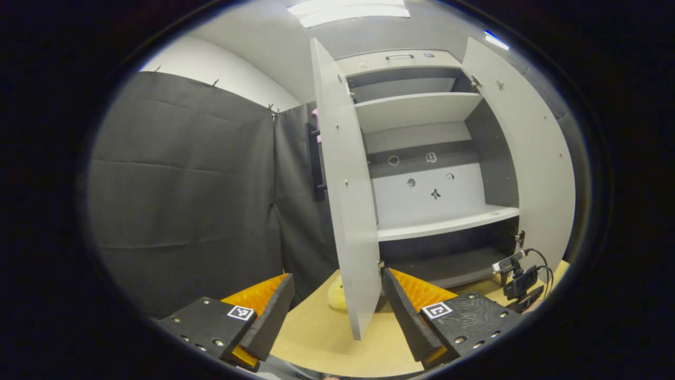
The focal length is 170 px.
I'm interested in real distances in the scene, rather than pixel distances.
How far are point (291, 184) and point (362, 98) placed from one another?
72.1 cm

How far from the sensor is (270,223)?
1043 millimetres

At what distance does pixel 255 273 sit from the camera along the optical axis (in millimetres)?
842

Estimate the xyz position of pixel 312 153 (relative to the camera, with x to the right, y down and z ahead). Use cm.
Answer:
(-4.3, -7.7, 28.6)

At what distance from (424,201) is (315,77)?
25.44 inches

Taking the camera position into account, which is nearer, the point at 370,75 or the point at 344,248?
the point at 344,248

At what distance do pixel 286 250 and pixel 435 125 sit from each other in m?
1.216

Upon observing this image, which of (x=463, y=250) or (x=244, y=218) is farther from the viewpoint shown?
(x=244, y=218)

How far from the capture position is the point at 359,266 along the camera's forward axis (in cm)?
27.2

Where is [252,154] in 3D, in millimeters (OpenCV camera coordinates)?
(-592, -295, 1052)

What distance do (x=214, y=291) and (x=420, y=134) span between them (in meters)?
1.390

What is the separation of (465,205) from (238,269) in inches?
48.80

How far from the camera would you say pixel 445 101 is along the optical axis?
1.484 feet

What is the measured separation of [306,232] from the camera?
101.6cm

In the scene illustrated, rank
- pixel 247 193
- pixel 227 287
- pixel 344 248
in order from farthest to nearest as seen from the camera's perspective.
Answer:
pixel 247 193 > pixel 227 287 > pixel 344 248

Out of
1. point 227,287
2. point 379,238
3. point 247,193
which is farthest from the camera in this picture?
point 247,193

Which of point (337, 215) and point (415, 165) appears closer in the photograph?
point (337, 215)

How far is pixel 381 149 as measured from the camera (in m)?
0.719

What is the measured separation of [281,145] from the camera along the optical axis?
1118mm

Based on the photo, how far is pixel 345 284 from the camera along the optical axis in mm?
226

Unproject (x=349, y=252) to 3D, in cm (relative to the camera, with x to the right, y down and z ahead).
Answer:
(1.9, 10.2, 23.6)

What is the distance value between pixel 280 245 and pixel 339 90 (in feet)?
3.575

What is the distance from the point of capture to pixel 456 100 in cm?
42.6
